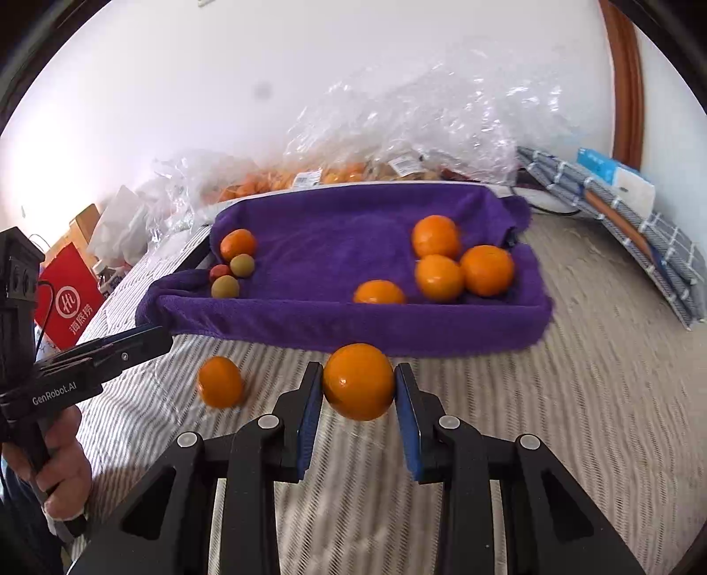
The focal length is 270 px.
For the small orange seen at x=359, y=384 to reach the purple towel seen at x=325, y=240, which vertical direction in the image does it need to move? Answer: up
Is the small orange seen at x=359, y=384 narrow enough to go between the gripper's fingers at their full opening of 0.5 inches? (yes/no) Answer: no
The small orange seen at x=359, y=384 is the target. Does the purple towel seen at x=325, y=240 need to go farther from the camera or closer to it to reach it? Answer with one word. Answer: closer
